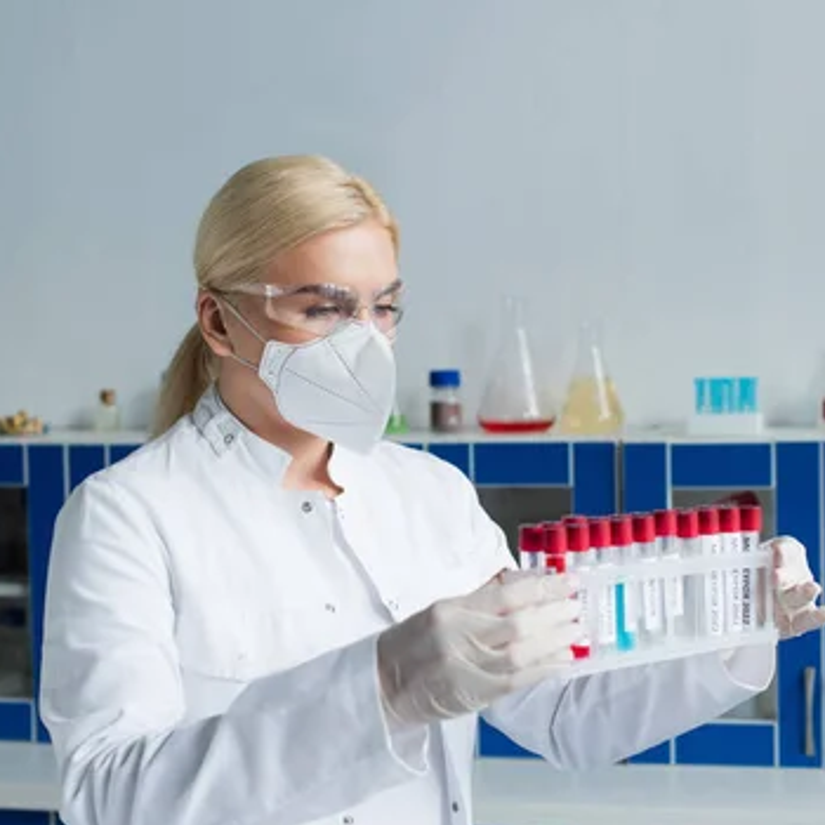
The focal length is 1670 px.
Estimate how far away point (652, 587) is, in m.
1.56
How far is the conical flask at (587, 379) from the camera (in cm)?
304.9
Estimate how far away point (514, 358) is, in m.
3.08
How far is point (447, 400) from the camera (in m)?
3.09
